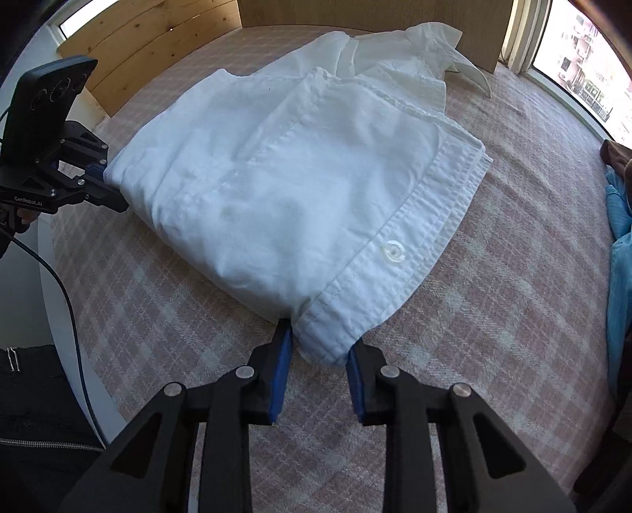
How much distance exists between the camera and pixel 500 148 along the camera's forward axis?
136 millimetres

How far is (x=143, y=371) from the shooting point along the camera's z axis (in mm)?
116

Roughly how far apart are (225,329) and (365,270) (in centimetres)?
7.8

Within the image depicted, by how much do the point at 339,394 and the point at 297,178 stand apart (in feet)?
0.35

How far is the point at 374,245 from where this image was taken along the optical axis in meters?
0.10

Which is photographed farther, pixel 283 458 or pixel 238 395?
pixel 283 458

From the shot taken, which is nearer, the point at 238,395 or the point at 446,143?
the point at 238,395

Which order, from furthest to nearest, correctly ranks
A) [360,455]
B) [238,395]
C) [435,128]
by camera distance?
[435,128], [360,455], [238,395]

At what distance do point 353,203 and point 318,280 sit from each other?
41mm

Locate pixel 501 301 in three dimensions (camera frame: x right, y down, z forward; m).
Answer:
(0.099, 0.021, 0.103)

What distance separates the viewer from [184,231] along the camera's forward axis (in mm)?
109

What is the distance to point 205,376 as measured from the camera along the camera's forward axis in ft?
0.37

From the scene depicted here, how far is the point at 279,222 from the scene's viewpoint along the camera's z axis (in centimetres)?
10.7

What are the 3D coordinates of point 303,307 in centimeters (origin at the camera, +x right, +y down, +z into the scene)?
(-0.6, 1.8, 9.7)

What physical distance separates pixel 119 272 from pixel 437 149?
0.769ft

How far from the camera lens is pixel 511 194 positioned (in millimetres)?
122

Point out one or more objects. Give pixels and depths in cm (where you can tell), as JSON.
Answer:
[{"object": "wooden panel", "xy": [138, 43]}, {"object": "shirt", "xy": [284, 174], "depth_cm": 11.9}, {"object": "clear button", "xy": [392, 251]}]

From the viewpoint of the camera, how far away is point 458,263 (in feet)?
0.37
